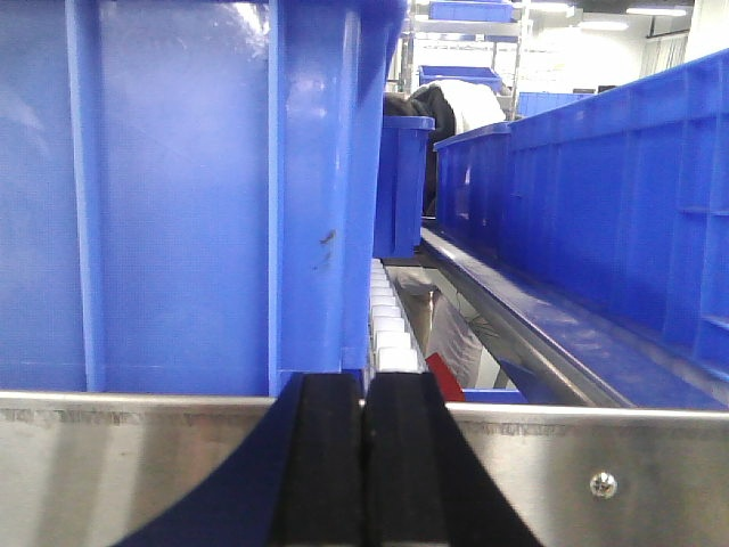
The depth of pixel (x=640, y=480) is 21.1 centimetres.
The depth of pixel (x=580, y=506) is 20.9 centimetres.
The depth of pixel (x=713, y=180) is 30.0 centimetres.
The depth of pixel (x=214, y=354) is 22.1 centimetres.
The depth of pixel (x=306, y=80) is 20.0 centimetres.
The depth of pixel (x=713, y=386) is 28.7 centimetres.
